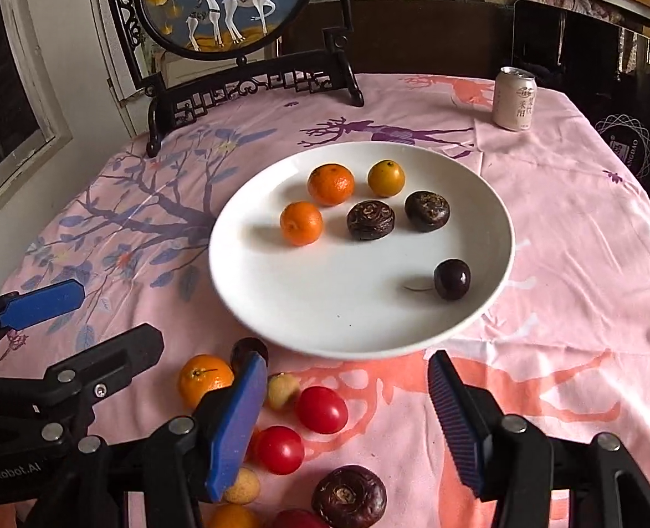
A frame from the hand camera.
<question>Which has the lower depth value, point (157, 404) or point (461, 88)?</question>
<answer>point (157, 404)</answer>
<question>depth check: point (394, 8) beyond point (233, 12)? Return a boolean.</question>
<answer>true</answer>
<question>What's the distance from my viewpoint to point (343, 299)? Report lengths in inches.</question>
<answer>10 inches</answer>
